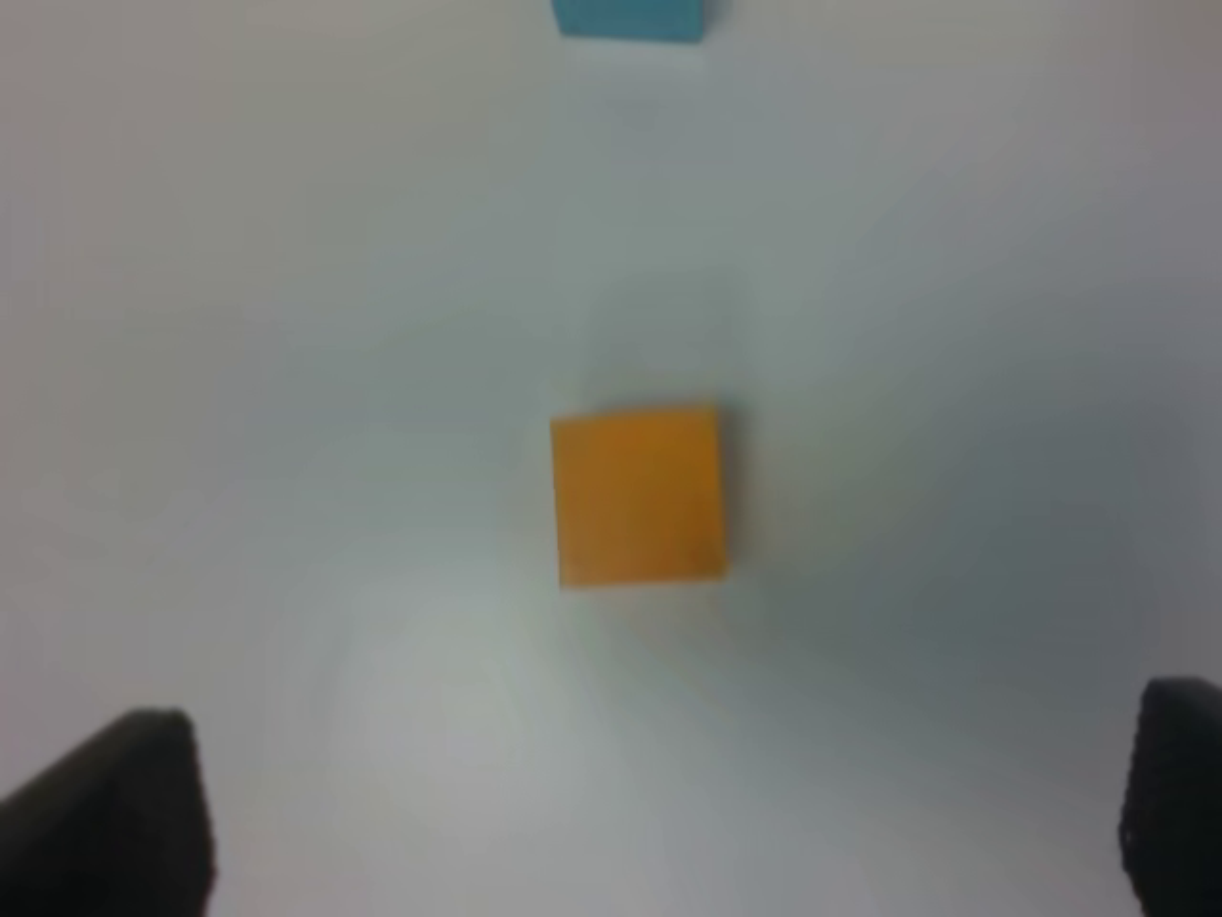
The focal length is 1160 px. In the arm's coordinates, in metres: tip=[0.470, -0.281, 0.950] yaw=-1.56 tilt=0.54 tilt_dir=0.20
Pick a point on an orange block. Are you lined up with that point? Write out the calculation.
Orange block: at (638, 472)
Going straight down, the gripper lands at: (679, 671)
Gap right in the picture ≈ -0.009 m
Gap up in the picture ≈ 0.047 m
Picture right, in the arm's axes = (cos(yaw), sin(yaw)) = (cos(-1.56), sin(-1.56)) = (0.011, -1.000)
Picture up, in the arm's axes = (-sin(yaw), cos(yaw)) = (1.000, 0.011)
Move = gap right × picture right + gap up × picture up = -0.009 × (0.011, -1.000) + 0.047 × (1.000, 0.011) = (0.047, 0.010) m
Goal = tip + move = (0.470, -0.281) + (0.047, 0.010) = (0.517, -0.271) m
Length of the move = √(0.047² + 0.010²) = 0.048 m
Lined up (within 0.02 m)? 0.048 ≥ 0.02, so no
